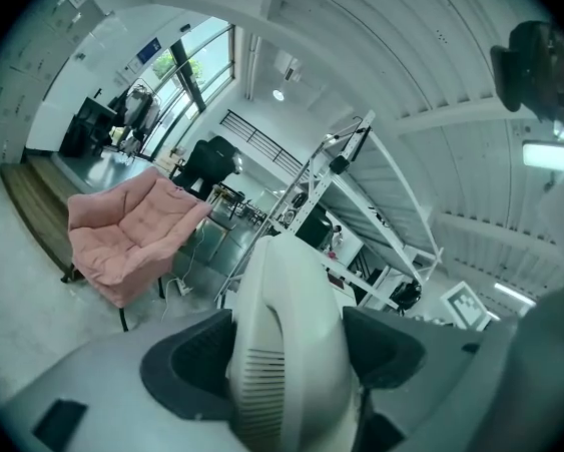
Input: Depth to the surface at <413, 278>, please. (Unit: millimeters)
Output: about 1450mm
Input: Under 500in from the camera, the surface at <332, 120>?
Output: yes
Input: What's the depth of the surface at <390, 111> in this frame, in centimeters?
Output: about 131.5cm
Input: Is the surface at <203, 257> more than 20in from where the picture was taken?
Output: yes
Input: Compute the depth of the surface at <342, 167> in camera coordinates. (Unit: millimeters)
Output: about 757mm
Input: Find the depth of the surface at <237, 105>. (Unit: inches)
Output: about 229.2in
